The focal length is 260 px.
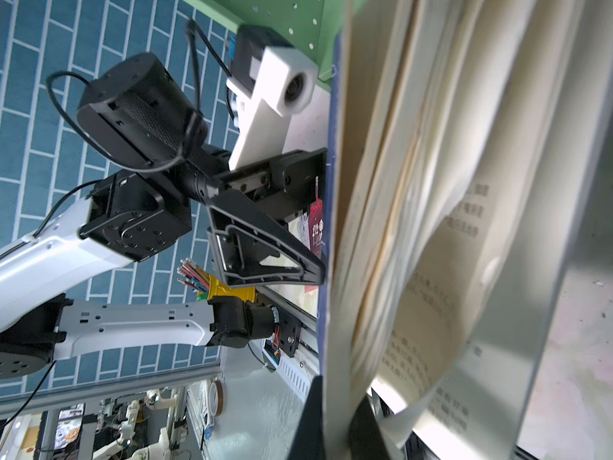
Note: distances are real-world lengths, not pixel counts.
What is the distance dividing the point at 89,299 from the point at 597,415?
88.2 cm

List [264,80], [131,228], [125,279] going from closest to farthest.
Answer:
[264,80] → [131,228] → [125,279]

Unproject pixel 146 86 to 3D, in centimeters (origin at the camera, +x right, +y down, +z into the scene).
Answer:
(-10.1, -8.6, 18.3)

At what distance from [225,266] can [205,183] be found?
7.6 cm

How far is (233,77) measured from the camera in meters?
0.173

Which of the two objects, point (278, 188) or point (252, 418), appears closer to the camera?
point (278, 188)

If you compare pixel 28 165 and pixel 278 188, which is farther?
pixel 28 165

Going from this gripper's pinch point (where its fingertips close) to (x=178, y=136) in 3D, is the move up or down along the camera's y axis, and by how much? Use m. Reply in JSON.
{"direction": "up", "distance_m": 0.118}

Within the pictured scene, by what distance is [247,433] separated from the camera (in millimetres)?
628

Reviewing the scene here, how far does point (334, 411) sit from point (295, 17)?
0.385 meters

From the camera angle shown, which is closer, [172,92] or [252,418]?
[172,92]

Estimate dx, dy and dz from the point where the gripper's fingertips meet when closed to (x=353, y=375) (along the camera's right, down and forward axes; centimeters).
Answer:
(0.4, -1.6, -2.1)

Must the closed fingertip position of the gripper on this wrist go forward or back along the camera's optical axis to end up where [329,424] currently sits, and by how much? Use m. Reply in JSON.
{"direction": "back", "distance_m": 0.028}

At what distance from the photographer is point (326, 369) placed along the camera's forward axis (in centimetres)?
6.7

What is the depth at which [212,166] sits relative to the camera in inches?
8.30

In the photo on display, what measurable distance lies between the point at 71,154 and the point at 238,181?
2.137 ft

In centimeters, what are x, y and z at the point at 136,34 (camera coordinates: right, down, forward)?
(-39.0, -42.6, 67.5)

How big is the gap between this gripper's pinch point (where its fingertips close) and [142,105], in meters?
0.198

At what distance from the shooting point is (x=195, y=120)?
0.209 m

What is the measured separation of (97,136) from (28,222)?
588mm

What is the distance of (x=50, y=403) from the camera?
632 mm

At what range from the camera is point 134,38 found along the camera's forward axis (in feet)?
2.209

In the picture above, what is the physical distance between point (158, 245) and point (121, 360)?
637 millimetres

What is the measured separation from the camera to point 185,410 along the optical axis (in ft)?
3.642

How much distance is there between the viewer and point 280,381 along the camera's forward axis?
1.765ft

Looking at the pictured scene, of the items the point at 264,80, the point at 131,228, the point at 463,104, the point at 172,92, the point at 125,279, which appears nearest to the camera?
the point at 463,104

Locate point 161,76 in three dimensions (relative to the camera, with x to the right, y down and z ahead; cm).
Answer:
(-9.5, -9.6, 19.0)
